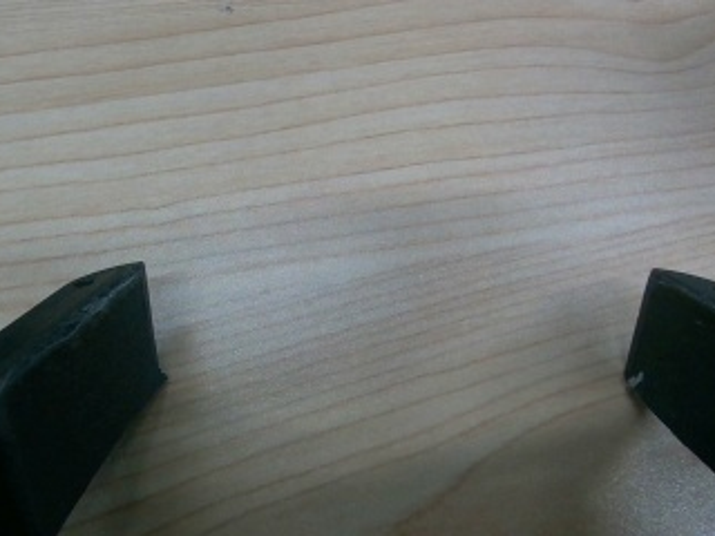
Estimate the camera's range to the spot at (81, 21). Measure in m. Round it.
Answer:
0.14 metres
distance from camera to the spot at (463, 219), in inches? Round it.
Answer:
5 inches
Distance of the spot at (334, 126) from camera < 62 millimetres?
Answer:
No
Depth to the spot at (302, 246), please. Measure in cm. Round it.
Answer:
12 centimetres
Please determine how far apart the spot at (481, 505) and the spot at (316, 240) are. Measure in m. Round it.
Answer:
0.07 metres
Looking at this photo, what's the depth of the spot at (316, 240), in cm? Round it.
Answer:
12 centimetres
